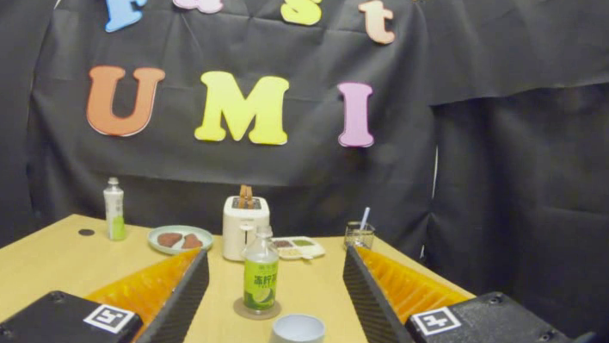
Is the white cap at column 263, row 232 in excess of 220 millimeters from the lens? yes
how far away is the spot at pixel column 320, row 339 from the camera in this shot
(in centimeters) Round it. 30 centimeters
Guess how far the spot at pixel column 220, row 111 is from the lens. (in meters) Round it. 0.97 meters
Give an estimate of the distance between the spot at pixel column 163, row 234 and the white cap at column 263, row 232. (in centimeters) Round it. 47 centimeters
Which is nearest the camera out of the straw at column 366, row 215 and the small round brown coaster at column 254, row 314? the small round brown coaster
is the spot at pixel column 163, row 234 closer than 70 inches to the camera yes
